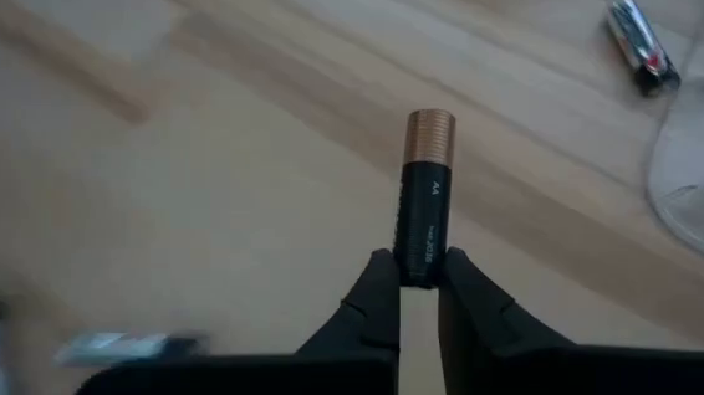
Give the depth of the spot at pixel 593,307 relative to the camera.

15.0 centimetres

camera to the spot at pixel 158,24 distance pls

20.8 centimetres

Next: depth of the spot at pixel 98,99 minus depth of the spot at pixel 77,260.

2.7 centimetres

